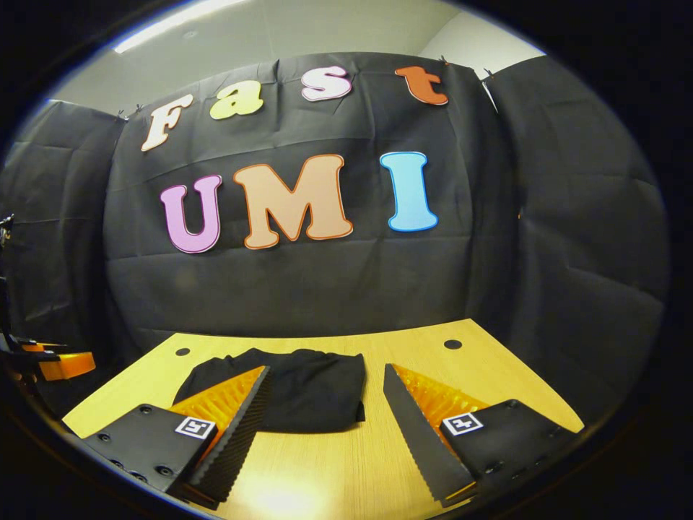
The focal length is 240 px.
Q1. Please report the distance between the lens and point column 401, row 204.
A1. about 0.738 m

Q2. How far is point column 258, row 159 from where the picture was taken?
A2. about 0.721 m

Q3. Could you check which is nearer to the camera, point column 475, row 344 or point column 149, row 235?
A3. point column 475, row 344

Q4. What's the distance to point column 313, row 334 from the camera position?
A4. about 0.787 m

